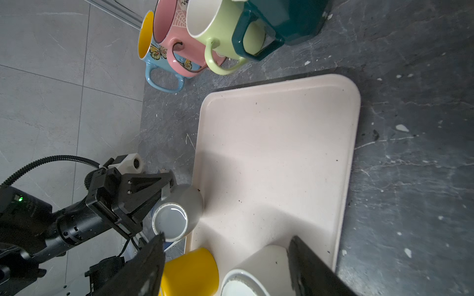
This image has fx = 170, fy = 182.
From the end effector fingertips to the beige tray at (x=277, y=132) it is 176 millimeters.
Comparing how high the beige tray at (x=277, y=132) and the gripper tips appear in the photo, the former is higher.
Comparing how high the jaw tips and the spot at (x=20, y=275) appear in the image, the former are higher.
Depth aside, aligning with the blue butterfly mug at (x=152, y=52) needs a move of 147 millimeters left and 98 millimeters up.
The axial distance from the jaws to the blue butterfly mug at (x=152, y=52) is 294 millimeters.
